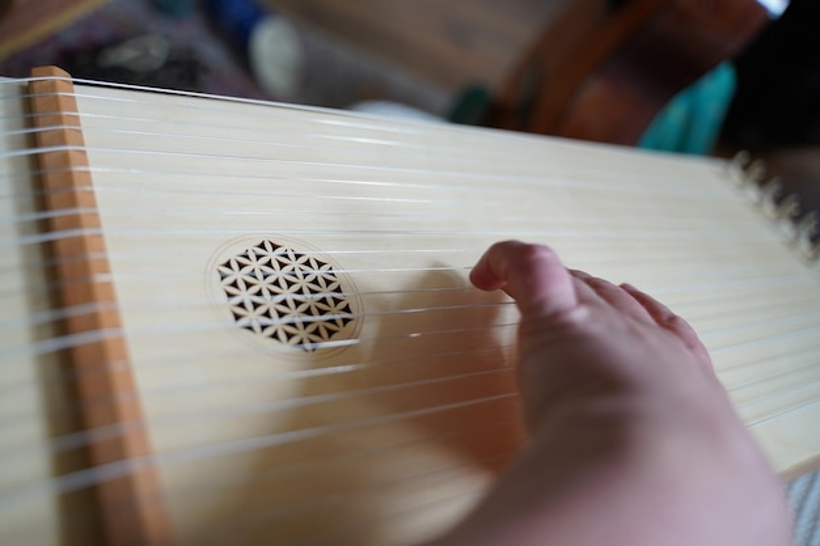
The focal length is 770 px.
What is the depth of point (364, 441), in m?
0.327
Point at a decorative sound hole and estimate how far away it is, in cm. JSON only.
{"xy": [284, 295], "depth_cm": 35.3}
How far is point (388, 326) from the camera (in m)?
0.363
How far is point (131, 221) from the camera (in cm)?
34.3
